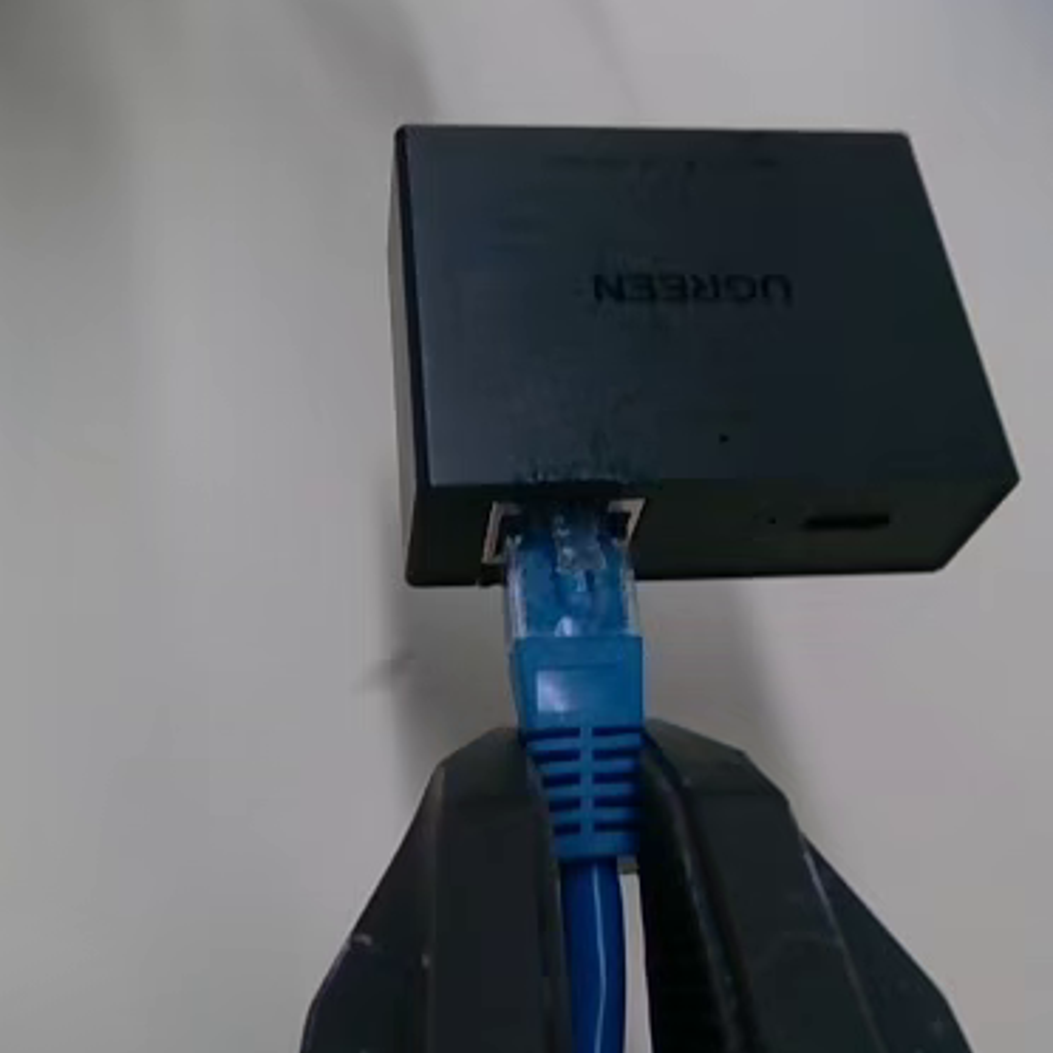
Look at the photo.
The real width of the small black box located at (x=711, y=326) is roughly 5.6 centimeters.
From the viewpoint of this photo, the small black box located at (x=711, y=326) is 10.5 centimeters away.
